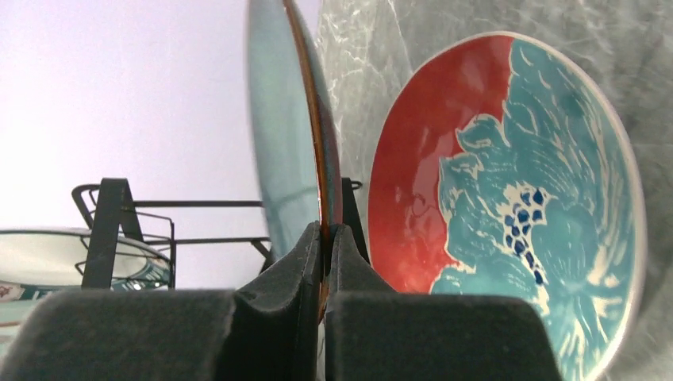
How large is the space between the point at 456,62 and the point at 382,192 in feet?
0.402

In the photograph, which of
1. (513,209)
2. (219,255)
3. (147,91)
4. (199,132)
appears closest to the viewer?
(513,209)

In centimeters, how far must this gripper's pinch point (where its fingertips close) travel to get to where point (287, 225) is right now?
9.4

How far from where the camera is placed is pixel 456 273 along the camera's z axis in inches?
8.98

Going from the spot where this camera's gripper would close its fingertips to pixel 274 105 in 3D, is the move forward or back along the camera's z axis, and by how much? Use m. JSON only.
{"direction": "forward", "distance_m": 0.080}

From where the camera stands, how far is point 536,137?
172mm

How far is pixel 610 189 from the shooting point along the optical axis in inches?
5.29

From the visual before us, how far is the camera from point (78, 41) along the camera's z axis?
1.639 feet

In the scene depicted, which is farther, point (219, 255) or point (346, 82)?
point (219, 255)

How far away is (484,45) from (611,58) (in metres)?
0.060

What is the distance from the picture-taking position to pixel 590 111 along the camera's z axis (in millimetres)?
141

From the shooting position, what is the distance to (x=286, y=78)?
0.676ft

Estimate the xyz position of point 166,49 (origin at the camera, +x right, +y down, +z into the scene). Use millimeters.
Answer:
(-277, -219, 536)

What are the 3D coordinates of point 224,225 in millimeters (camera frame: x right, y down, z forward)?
(-244, 76, 713)

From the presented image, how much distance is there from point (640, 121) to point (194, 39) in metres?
0.576

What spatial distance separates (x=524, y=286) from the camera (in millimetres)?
179

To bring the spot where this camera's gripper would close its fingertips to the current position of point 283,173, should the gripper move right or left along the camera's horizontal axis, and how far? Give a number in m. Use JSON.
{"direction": "left", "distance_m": 0.034}

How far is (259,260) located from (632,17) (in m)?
0.744

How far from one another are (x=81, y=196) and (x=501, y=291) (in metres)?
0.336

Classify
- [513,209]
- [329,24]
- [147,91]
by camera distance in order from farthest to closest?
[147,91] > [329,24] > [513,209]

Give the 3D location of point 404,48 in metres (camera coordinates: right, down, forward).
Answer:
(0.057, -0.130, 0.318)

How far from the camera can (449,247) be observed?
23.6cm

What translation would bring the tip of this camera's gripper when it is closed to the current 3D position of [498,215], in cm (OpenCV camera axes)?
(9.5, -0.3, 4.8)

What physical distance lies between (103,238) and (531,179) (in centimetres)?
29.9

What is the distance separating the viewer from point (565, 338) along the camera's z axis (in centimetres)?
15.0

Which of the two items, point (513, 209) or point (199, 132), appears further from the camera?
point (199, 132)
